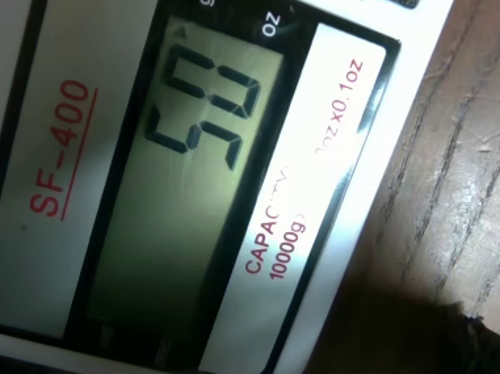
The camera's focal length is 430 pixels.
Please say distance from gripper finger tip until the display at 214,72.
6.0 centimeters.
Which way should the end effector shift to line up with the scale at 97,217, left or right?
Left.
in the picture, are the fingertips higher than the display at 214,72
No.
